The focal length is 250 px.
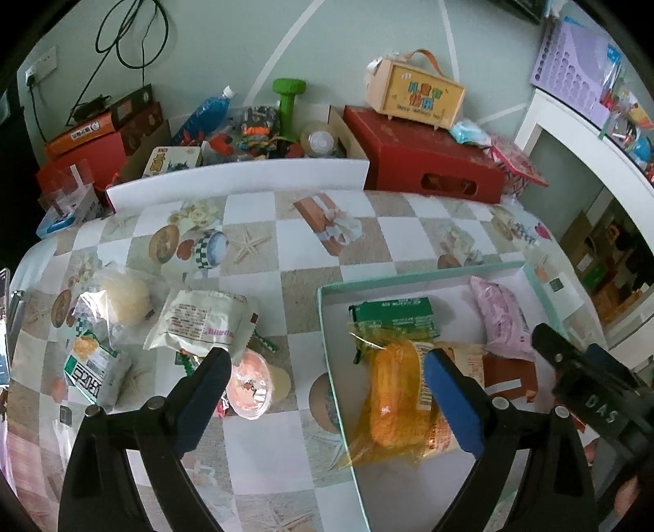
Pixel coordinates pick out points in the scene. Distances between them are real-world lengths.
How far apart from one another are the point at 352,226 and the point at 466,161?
327mm

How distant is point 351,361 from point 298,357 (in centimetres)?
4.5

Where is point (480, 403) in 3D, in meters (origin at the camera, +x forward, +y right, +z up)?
(0.066, 0.053, -0.041)

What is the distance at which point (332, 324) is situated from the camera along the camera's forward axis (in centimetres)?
21.9

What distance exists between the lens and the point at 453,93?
39.7 centimetres

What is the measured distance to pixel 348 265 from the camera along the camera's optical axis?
0.261 metres

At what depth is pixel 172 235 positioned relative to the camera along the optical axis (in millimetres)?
248

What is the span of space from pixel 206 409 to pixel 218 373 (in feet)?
0.060

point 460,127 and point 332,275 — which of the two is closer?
point 332,275

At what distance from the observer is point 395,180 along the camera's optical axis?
0.403m

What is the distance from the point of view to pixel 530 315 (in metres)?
0.247

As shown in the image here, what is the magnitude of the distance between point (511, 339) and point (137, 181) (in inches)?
19.30

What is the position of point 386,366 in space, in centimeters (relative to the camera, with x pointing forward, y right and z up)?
(15.9, 4.1, -5.7)

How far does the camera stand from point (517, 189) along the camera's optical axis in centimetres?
52.8

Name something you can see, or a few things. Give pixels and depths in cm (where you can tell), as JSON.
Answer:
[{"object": "tablecloth", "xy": [286, 229], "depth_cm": 27.3}, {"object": "white packet", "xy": [204, 323], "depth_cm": 16.5}, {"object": "tray", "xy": [327, 327]}, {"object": "yellow packet", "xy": [393, 401], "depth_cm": 14.3}]

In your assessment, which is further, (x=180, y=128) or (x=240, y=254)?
(x=180, y=128)

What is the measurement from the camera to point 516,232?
0.341 metres

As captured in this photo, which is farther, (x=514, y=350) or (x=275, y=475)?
(x=514, y=350)
